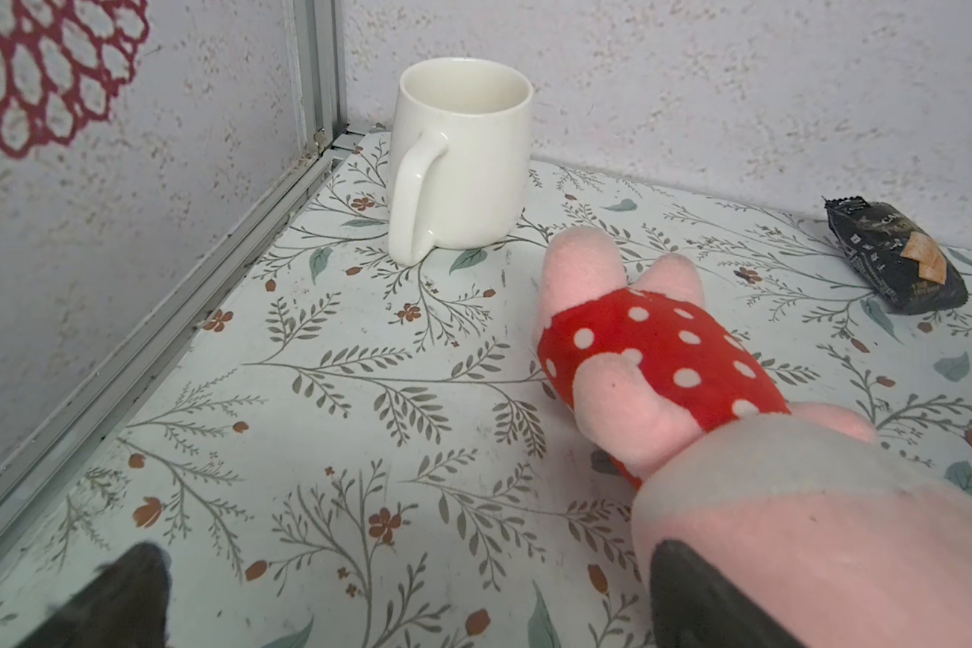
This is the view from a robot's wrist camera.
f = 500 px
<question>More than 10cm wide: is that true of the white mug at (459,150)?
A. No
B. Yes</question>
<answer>A.</answer>
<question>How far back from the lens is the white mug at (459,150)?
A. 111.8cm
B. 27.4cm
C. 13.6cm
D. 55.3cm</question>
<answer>B.</answer>
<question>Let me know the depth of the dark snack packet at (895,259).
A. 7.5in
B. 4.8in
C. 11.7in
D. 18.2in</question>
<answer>C.</answer>
